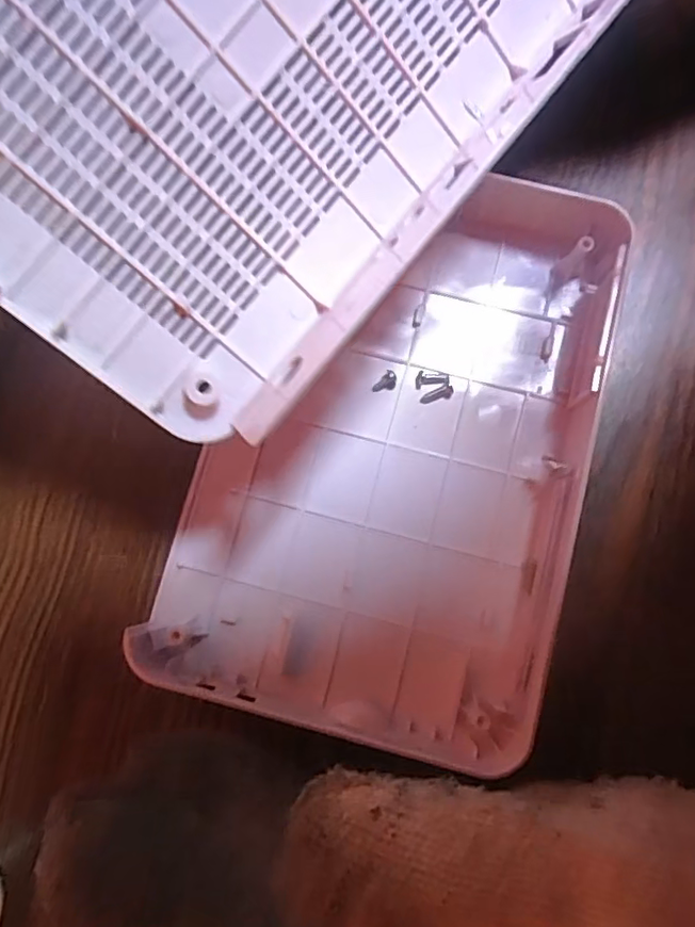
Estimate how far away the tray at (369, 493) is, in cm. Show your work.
Edges: (498, 174), (357, 744)
True size ~ 19.1 cm
Size in the image = sqrt((498 - 357)**2 + (744 - 174)**2) = 587 px
Focal length ~ 620 px
Depth = focal length * true size / size in the image = 620 * 19.1 / 587 = 20.2 cm
